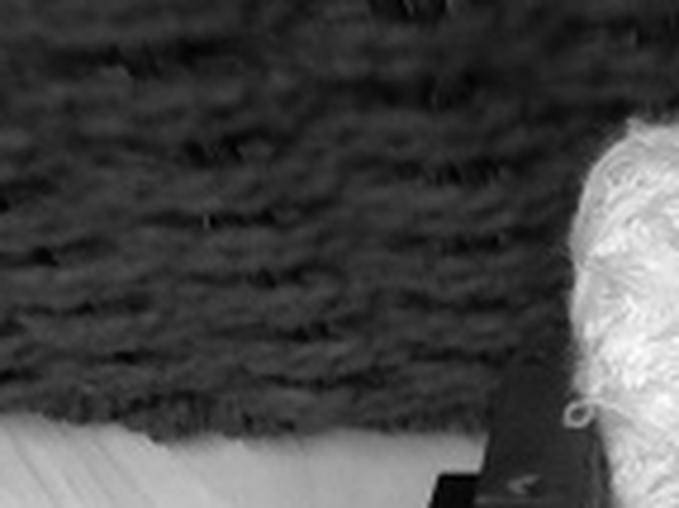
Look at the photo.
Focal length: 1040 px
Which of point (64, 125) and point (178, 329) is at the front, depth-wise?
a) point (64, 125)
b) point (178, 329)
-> a)
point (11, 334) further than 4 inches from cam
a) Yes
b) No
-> a)
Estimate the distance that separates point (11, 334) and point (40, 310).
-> 0.3 inches
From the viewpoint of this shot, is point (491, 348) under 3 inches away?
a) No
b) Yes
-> a)
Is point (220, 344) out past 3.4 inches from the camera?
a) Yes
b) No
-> a)
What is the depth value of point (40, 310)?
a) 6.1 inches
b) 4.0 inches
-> a)
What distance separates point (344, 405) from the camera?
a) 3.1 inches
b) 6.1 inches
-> b)
